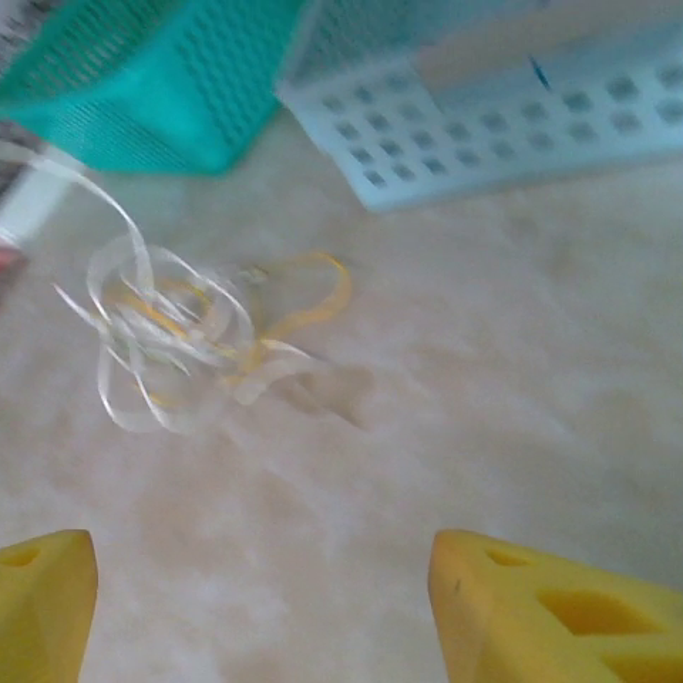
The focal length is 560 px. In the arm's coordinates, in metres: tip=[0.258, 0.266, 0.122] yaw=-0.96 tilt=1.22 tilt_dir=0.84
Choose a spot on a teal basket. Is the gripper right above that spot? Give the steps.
Teal basket: at (148, 86)
Going straight down, the gripper lands at: (455, 669)
Offset right in the picture ≈ -0.078 m
Offset up in the picture ≈ 0.279 m
Picture right, in the arm's axes = (cos(yaw), sin(yaw)) = (cos(-0.96), sin(-0.96)) = (0.574, -0.819)
Picture up, in the arm's axes = (-sin(yaw), cos(yaw)) = (0.819, 0.574)
Move = offset right × picture right + offset up × picture up = -0.078 × (0.574, -0.819) + 0.279 × (0.819, 0.574) = (0.184, 0.224) m
Goal = tip + move = (0.258, 0.266) + (0.184, 0.224) = (0.442, 0.490) m
Length of the move = √(0.184² + 0.224²) = 0.290 m
Lined up (within 0.02 m)? 0.290 ≥ 0.02, so no
